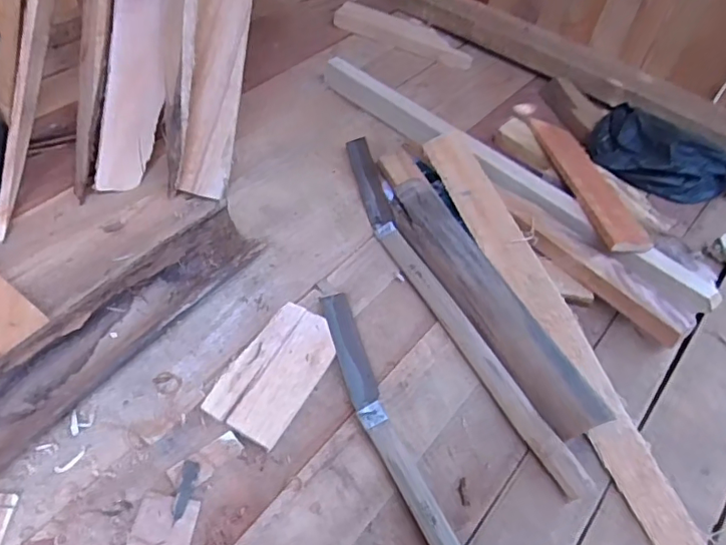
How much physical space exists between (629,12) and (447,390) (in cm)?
86.4

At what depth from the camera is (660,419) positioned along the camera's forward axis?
69.8 centimetres

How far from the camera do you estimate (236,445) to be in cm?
63.9

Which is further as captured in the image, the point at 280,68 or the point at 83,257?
the point at 280,68

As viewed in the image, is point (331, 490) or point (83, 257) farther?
point (83, 257)

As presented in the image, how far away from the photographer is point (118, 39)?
0.793 m

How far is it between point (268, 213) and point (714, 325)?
655 mm

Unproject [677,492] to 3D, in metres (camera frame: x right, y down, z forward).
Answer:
(0.345, 0.242, 0.635)

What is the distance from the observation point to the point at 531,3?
4.035 ft

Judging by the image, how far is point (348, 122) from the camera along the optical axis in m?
1.048

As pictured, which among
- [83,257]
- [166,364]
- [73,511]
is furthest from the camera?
[83,257]

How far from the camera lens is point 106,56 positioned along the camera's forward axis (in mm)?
795

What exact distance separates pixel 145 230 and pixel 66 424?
0.306 m

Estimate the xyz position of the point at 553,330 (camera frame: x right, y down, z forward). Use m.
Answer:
(0.244, 0.074, 0.741)

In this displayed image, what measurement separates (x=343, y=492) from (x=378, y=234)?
1.256 ft

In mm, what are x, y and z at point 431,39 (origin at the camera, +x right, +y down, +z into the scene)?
(148, -503, 1247)

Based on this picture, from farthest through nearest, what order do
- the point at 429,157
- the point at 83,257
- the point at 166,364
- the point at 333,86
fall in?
the point at 333,86
the point at 429,157
the point at 83,257
the point at 166,364

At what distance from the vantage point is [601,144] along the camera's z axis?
3.338 feet

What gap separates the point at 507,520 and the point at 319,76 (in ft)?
2.831

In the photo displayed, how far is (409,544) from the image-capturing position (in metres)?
0.594

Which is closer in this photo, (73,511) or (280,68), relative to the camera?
(73,511)

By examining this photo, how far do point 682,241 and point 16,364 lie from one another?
3.034 ft

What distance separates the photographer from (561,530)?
61.1cm
